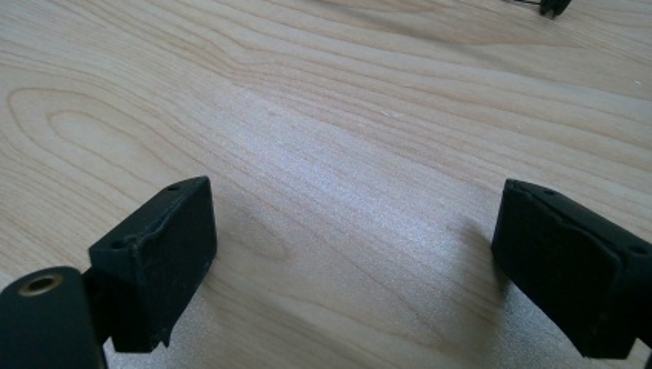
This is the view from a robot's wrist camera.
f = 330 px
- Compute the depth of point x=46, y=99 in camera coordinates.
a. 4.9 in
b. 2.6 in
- a
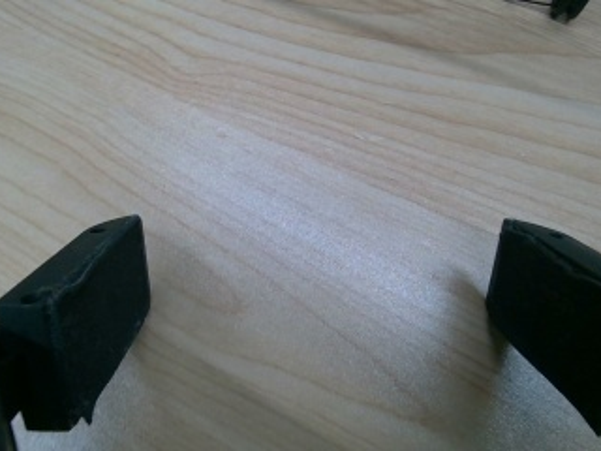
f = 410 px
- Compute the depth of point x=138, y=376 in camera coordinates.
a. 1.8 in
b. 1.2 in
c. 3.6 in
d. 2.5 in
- c
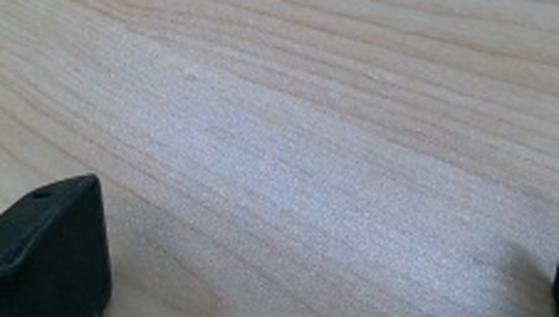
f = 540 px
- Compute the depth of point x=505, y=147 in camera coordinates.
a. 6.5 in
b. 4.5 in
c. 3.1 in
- b
